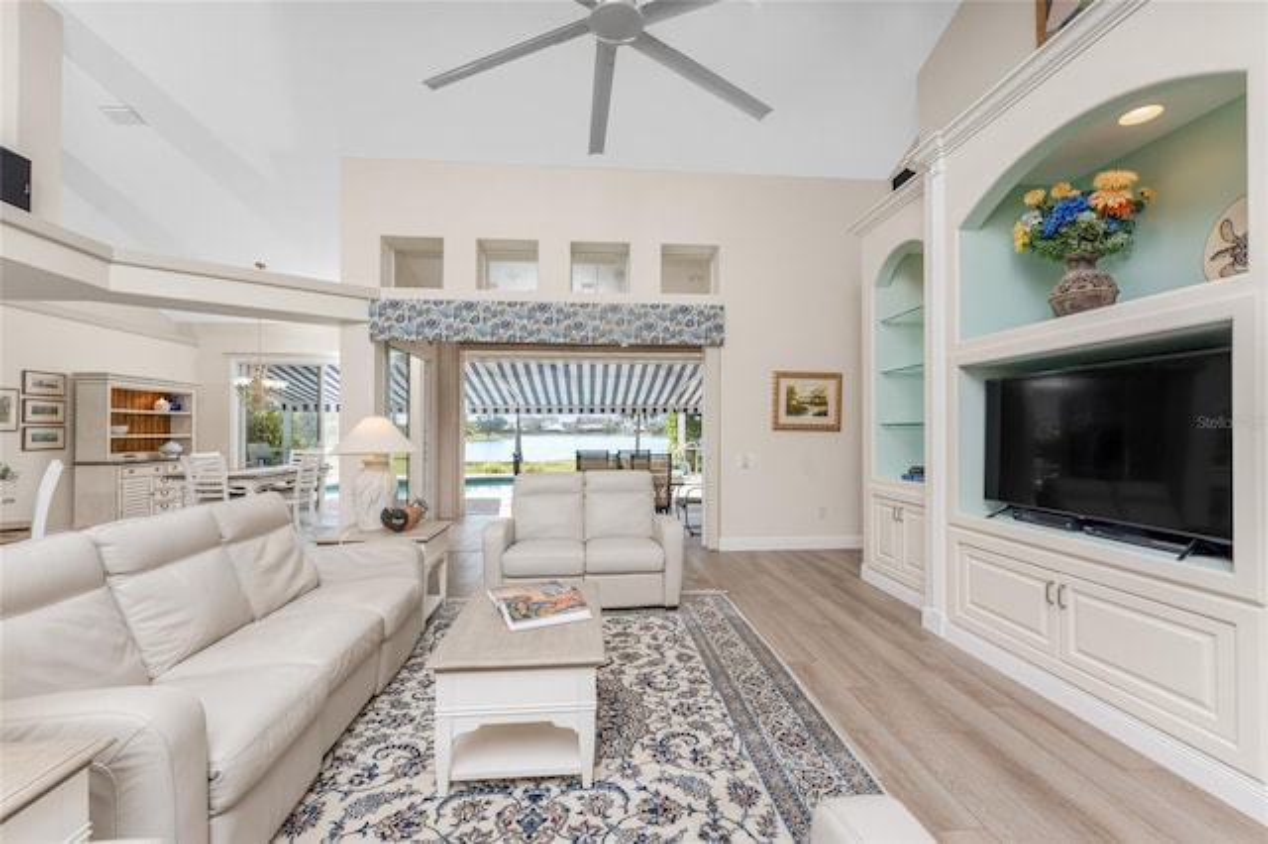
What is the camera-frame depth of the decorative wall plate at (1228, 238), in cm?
227.7
